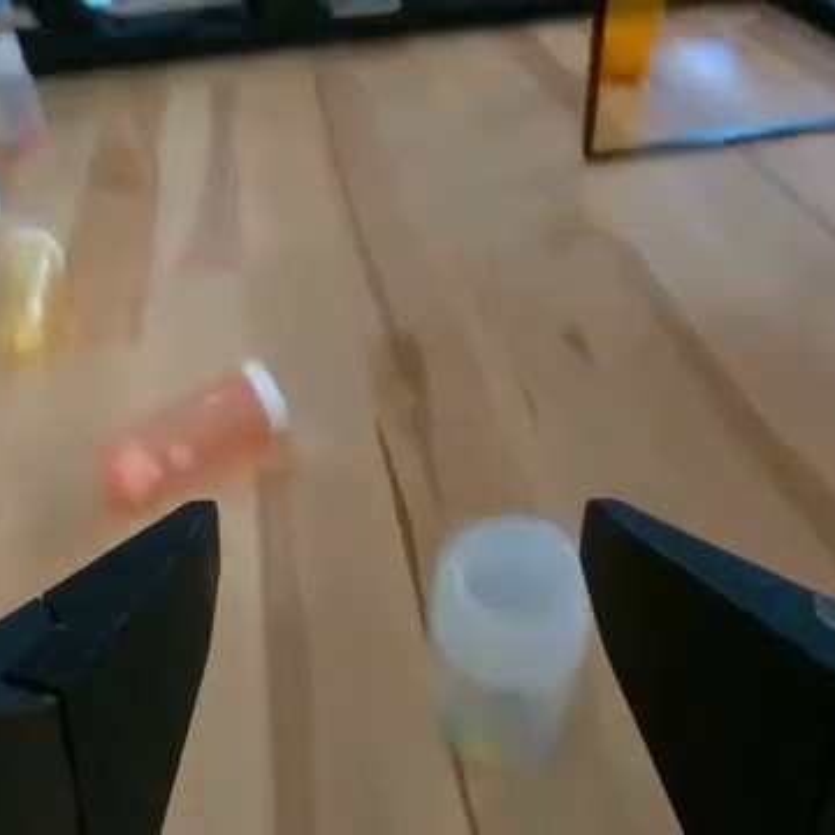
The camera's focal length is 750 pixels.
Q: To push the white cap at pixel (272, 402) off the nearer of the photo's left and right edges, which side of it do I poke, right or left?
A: right
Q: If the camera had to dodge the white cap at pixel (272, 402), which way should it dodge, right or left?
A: right
